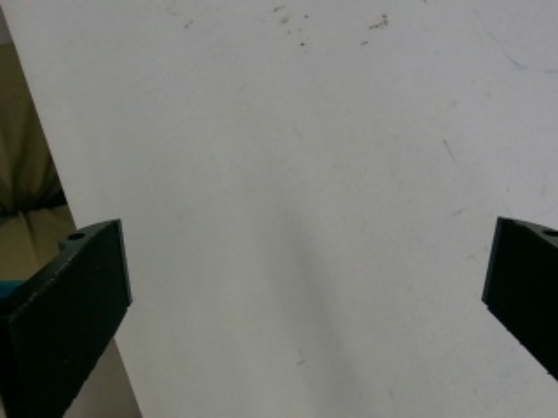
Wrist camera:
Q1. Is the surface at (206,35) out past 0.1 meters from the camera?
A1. yes

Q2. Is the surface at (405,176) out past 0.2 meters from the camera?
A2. yes

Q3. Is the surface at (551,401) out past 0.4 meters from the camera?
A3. no

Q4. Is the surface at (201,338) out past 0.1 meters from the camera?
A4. yes

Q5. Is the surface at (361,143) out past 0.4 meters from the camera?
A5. no

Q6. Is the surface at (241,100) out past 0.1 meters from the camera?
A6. yes

